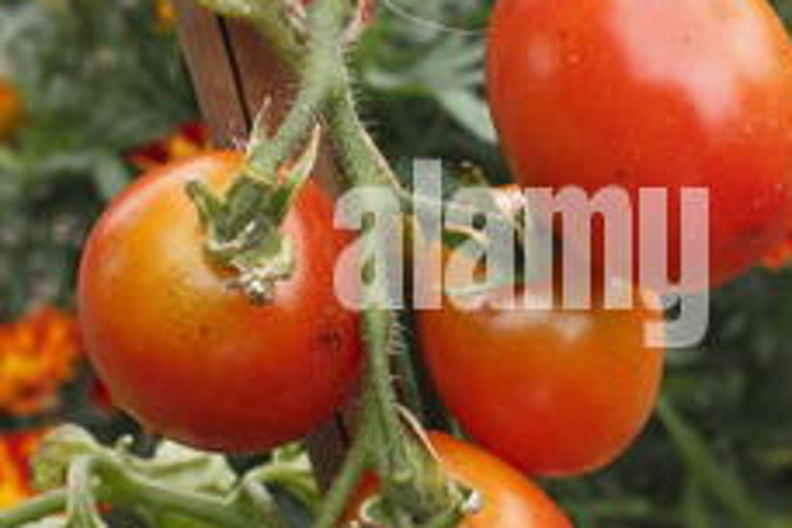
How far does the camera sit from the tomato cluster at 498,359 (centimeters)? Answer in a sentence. The distance from the camera to the tomato cluster at 498,359 is 51.0 cm.
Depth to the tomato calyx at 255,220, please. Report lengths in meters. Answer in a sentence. The tomato calyx at 255,220 lies at roughly 0.472 m from the camera.
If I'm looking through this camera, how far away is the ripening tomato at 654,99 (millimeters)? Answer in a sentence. Seen from the camera, the ripening tomato at 654,99 lies at a depth of 468 mm.
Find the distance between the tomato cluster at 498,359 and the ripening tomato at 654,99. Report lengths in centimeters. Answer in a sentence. The estimated distance from the ripening tomato at 654,99 to the tomato cluster at 498,359 is 6.3 cm.
